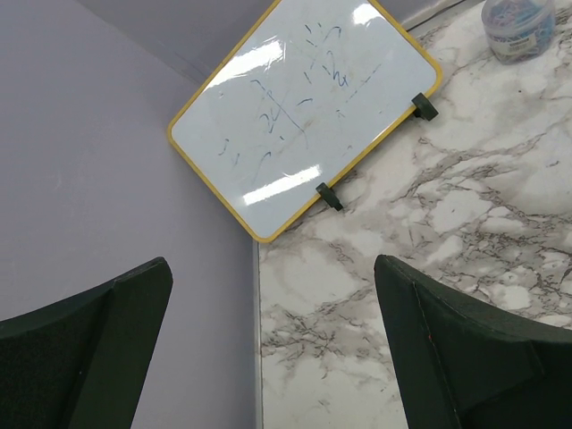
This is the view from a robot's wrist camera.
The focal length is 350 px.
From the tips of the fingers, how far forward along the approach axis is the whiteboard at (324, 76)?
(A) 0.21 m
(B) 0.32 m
B
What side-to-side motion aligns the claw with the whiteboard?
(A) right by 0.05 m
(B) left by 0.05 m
A
